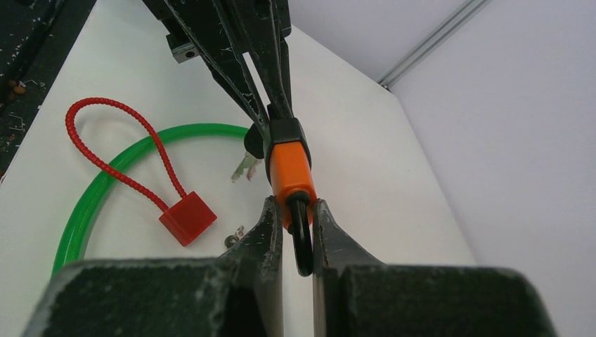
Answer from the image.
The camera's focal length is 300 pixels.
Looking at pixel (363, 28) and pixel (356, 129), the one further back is pixel (363, 28).
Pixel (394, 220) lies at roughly 47.9 centimeters from the camera.
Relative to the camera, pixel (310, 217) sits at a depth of 13.1 centimeters.
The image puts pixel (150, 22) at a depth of 36.3 centimeters.
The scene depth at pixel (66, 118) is 21.7 centimeters.
